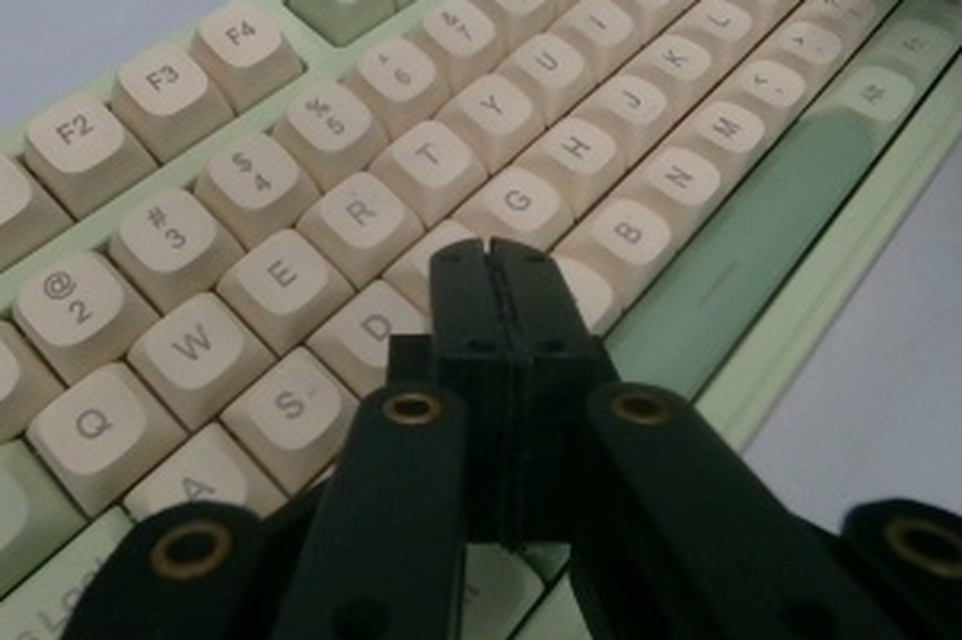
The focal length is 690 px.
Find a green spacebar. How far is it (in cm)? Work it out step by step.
Pixel: (673, 339)
Endpoints: (709, 223), (779, 284)
Apparent size = sqrt((779 - 709)**2 + (284 - 223)**2) = 93 px
Actual size ~ 1.7 cm
Distance = focal length * actual size / apparent size = 690 * 1.7 / 93 = 12.6 cm
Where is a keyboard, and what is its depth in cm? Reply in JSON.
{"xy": [641, 74], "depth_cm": 15.7}
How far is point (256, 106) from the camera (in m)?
0.143
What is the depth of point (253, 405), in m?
0.110
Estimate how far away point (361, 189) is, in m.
0.131
